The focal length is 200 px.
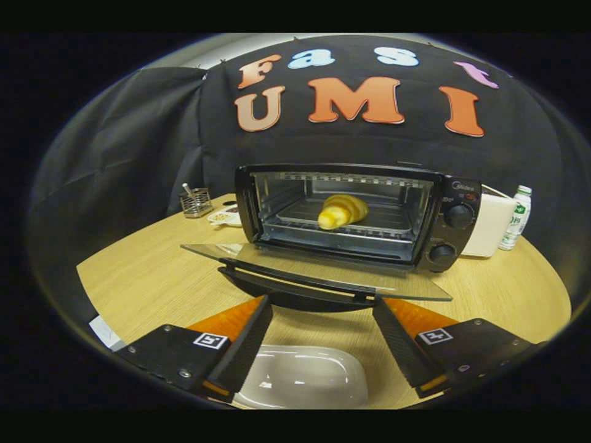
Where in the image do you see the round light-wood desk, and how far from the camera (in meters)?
[154,277], 0.310 meters

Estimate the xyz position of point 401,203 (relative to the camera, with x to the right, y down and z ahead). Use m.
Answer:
(0.234, -0.047, 0.403)

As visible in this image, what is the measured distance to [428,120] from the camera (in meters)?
0.539

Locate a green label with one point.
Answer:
[517, 218]

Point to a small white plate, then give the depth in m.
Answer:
[224,216], 0.608 m

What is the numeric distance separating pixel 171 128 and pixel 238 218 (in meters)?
0.926

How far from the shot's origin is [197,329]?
0.286 ft

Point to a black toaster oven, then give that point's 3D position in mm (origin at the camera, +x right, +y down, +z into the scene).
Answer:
(458,236), at (191, 18, 180)

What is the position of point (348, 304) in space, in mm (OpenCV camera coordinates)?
(37, 69, 130)

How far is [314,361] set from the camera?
0.151 m

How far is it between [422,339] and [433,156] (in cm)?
78.8

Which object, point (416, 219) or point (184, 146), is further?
point (184, 146)

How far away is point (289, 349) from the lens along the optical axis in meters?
0.168

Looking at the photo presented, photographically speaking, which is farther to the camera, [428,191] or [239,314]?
[428,191]

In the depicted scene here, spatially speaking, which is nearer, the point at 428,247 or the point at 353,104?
the point at 428,247

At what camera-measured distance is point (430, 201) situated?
0.645 feet

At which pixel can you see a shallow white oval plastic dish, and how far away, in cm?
(302,375), 13.7 cm

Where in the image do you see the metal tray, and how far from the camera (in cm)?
[379,216], 34.5 cm

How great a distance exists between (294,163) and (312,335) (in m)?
0.262

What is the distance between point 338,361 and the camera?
0.147 m

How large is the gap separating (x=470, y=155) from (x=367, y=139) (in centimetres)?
42.7

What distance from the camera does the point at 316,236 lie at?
12.74 inches

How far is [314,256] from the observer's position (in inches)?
12.31
